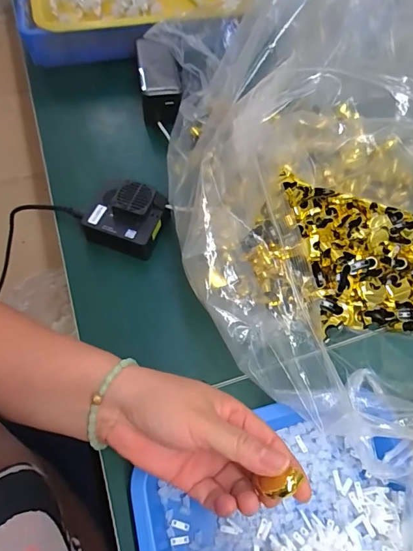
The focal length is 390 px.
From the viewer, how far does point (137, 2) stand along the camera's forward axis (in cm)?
57.6

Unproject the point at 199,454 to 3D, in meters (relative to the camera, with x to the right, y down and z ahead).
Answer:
(-0.006, 0.130, 0.287)

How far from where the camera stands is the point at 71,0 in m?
0.58

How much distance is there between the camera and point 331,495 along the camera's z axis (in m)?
0.32

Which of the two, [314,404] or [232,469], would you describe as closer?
[232,469]

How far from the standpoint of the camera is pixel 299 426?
34.7 centimetres

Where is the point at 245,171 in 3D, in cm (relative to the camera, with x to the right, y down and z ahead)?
(4.1, -10.9, 40.6)

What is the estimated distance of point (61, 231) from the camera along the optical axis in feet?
1.48

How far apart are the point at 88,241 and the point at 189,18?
33.0 cm

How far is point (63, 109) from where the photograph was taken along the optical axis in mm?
551

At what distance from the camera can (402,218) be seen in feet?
1.40

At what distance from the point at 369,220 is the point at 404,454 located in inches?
9.13

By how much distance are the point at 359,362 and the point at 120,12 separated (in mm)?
589

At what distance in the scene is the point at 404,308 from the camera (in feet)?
1.32

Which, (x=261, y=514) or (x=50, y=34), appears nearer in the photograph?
(x=261, y=514)

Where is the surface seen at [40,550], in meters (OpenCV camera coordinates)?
(-0.105, 0.173, 0.247)

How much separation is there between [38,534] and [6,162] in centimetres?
152.9

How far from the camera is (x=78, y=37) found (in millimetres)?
546

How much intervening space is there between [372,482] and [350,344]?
4.70 inches

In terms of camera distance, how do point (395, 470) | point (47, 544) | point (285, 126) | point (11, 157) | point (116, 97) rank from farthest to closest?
point (11, 157)
point (116, 97)
point (285, 126)
point (395, 470)
point (47, 544)

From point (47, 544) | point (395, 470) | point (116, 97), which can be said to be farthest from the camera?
point (116, 97)

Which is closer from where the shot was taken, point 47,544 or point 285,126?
point 47,544

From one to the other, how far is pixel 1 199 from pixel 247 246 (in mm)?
1103
